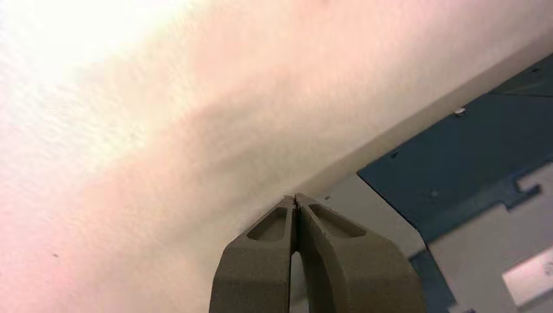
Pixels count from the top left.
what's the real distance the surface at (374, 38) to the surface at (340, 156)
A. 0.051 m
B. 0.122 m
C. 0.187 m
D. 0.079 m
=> D
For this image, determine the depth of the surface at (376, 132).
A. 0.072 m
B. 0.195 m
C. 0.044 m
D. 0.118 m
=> B
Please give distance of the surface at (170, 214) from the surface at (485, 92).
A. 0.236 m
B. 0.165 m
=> A
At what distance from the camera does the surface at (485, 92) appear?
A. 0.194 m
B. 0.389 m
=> A
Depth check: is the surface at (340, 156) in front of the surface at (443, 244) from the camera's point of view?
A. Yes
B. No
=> B
